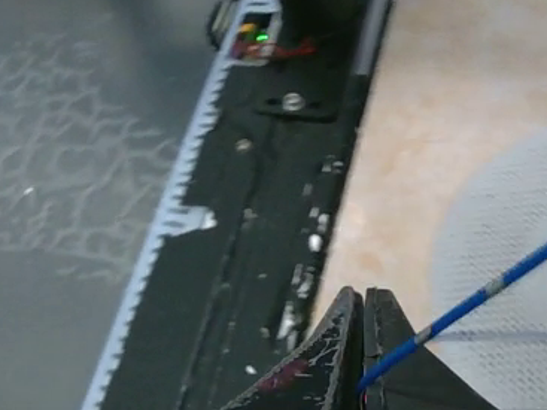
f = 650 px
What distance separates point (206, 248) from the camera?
around 46.7 cm
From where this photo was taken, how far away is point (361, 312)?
around 12.7 cm
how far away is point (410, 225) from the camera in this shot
around 43.4 cm
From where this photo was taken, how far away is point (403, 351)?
around 10.1 cm
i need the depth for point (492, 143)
around 44.3 cm
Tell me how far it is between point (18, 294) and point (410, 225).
around 28.4 cm
